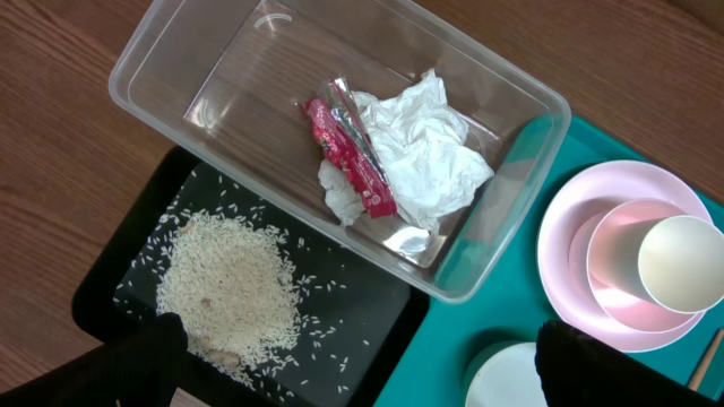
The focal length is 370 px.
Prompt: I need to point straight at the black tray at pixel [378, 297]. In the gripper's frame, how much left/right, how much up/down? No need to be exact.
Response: Right 1 cm, down 17 cm

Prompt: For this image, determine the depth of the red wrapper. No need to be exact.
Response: 32 cm

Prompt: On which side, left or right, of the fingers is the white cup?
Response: Right

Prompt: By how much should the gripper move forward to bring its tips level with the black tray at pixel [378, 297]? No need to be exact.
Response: 22 cm

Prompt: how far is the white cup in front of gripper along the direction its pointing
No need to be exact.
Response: 17 cm

